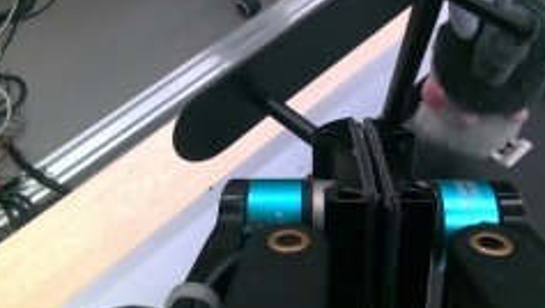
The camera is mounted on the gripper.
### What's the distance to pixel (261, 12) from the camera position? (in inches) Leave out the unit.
50.4

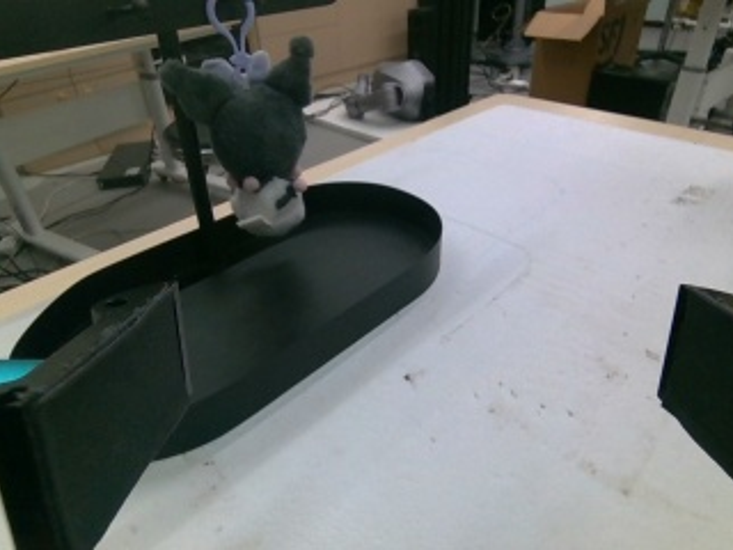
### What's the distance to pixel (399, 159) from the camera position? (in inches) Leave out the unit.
21.8

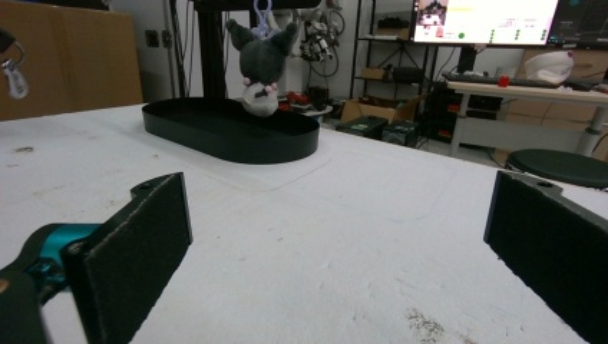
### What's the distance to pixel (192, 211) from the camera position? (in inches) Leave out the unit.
10.1

